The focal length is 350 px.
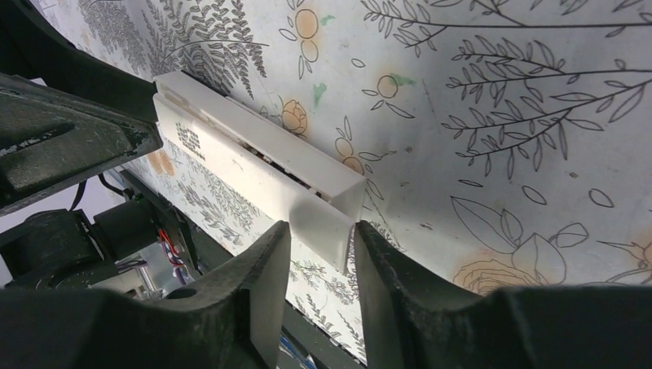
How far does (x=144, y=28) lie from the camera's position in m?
0.247

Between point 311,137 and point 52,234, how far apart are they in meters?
0.353

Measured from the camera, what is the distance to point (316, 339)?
0.849 feet

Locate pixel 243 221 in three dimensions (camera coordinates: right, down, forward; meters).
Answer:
(-0.062, 0.027, 0.264)

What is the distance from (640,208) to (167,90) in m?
0.216

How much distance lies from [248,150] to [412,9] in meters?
0.095

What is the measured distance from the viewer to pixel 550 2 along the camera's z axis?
0.080 metres

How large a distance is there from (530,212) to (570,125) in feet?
0.092

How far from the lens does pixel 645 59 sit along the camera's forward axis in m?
0.073

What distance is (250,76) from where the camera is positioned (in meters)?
0.179

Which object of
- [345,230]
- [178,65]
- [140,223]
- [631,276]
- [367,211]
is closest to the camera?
[631,276]

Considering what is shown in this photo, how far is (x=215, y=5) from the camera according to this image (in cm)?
17.4

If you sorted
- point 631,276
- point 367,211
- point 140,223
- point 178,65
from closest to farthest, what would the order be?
point 631,276
point 367,211
point 178,65
point 140,223

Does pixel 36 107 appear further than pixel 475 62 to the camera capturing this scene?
Yes

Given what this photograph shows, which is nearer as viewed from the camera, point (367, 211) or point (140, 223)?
point (367, 211)

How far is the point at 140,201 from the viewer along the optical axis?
1.422 feet

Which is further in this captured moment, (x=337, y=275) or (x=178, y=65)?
(x=178, y=65)

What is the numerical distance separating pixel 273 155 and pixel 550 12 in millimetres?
110

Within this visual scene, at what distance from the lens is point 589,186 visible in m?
0.090

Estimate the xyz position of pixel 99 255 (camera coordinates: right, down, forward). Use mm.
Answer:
(-254, 80, 391)

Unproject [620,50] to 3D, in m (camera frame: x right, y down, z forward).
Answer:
(0.063, -0.029, 0.075)

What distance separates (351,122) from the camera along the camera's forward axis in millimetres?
141

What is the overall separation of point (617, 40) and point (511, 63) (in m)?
0.022
